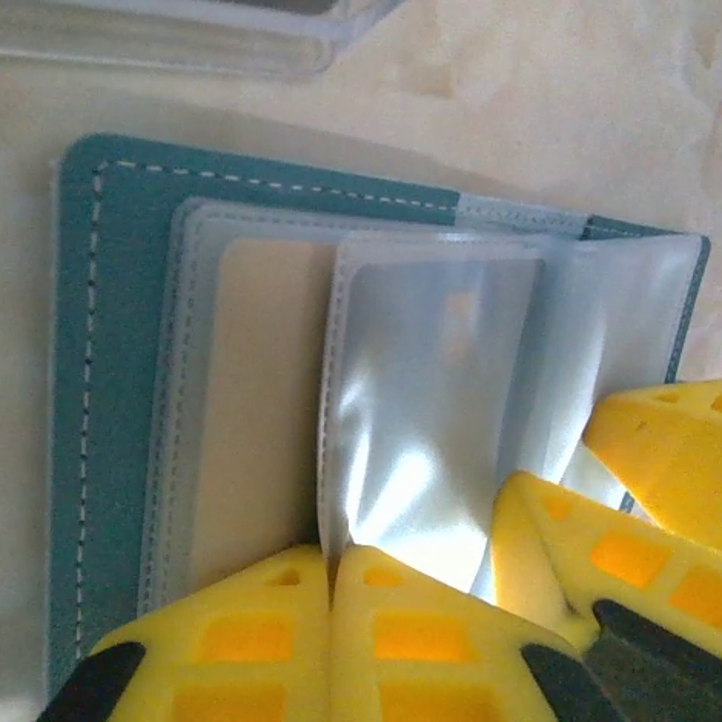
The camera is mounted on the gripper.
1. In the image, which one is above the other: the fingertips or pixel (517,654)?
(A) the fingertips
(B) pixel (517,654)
(A) the fingertips
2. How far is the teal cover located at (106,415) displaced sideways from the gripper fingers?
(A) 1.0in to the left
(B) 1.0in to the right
(A) 1.0in to the left
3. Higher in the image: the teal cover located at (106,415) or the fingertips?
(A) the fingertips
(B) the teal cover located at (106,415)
(B) the teal cover located at (106,415)
